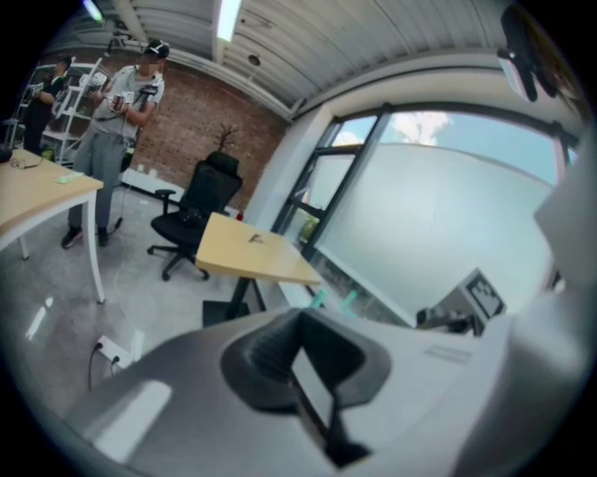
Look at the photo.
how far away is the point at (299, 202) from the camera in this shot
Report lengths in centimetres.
Approximately 186.1 cm

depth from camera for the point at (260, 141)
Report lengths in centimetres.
Approximately 248.7 cm

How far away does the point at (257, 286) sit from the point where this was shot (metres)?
Approximately 1.423 m

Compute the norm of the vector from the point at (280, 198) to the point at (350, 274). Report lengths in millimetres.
Approximately 1476 mm

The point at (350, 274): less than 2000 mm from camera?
Yep

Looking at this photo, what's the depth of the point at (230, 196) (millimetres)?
Approximately 1312 mm

